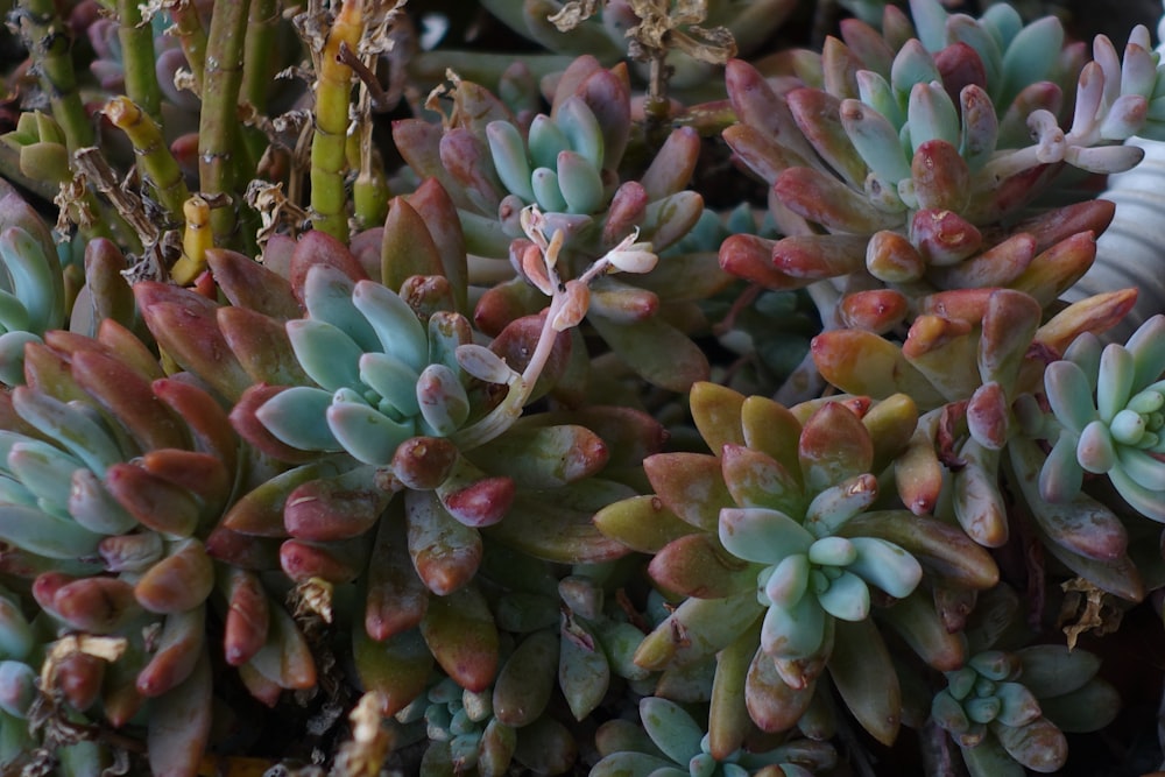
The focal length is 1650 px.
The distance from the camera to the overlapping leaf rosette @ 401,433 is 33.7 cm.
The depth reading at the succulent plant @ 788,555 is 33.6 cm.
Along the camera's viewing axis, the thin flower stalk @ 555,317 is 33.0 cm out.
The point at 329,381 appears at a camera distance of 34.0 cm.
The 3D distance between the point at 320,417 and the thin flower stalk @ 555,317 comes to 5.2 cm.
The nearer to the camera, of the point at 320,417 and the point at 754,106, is the point at 320,417.
